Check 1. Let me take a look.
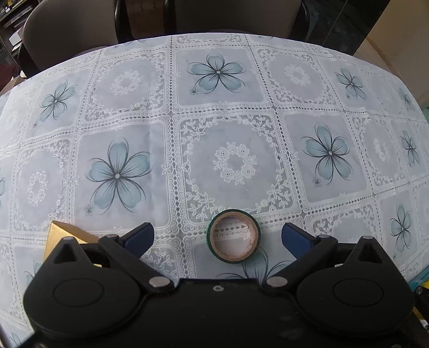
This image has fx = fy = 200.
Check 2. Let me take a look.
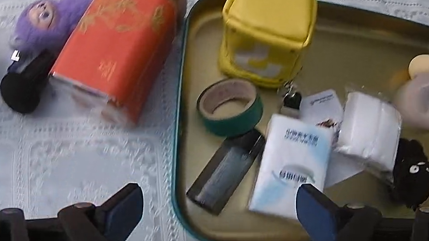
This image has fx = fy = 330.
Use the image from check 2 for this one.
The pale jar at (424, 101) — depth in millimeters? 260 mm or so.
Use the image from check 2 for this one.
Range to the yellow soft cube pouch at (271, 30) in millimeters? Its depth is about 221 mm.
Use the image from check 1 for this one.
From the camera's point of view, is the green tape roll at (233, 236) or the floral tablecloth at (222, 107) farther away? the floral tablecloth
